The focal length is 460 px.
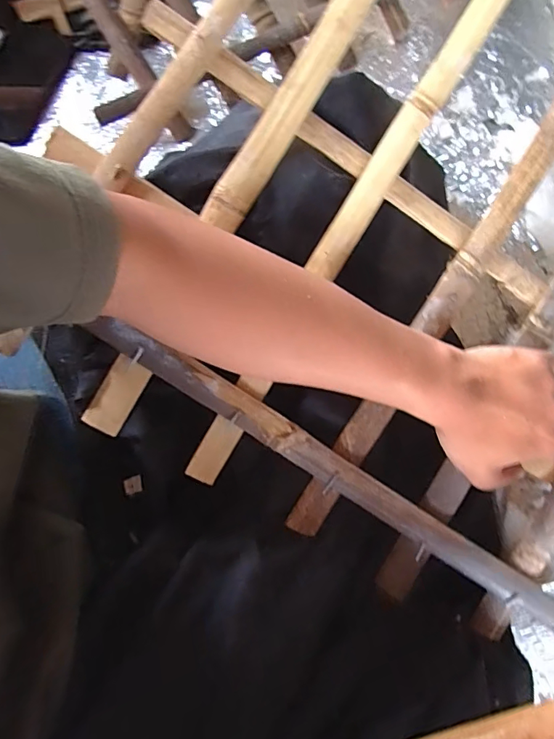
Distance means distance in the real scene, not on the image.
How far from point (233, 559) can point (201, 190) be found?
277 millimetres

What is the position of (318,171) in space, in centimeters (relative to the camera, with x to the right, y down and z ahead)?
(3.4, -15.2, 32.8)

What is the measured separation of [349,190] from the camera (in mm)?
334

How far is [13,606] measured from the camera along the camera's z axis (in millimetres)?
323

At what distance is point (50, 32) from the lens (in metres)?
0.611

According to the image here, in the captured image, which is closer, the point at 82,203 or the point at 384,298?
the point at 82,203

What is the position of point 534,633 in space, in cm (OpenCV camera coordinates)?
(26.5, 25.9, 46.4)

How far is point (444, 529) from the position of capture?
1.209 ft

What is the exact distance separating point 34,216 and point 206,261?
8.9 centimetres

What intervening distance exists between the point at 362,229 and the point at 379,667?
0.313 m

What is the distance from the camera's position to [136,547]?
1.263 feet

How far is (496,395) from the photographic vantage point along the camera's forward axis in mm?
320

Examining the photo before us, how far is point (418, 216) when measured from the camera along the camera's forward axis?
33.7 cm

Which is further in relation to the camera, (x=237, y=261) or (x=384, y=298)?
(x=384, y=298)

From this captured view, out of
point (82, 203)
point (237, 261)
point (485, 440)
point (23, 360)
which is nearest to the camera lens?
point (82, 203)

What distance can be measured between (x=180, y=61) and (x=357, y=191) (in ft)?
0.514

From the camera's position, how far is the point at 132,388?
365mm

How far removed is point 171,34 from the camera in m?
0.324

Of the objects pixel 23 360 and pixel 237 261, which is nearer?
pixel 237 261

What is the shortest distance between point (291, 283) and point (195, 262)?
60 mm

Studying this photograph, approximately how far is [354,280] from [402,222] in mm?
72

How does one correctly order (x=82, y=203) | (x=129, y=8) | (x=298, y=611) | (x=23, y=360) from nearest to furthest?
(x=82, y=203) → (x=298, y=611) → (x=23, y=360) → (x=129, y=8)

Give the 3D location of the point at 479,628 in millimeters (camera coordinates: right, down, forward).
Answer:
(172, 207, 386)
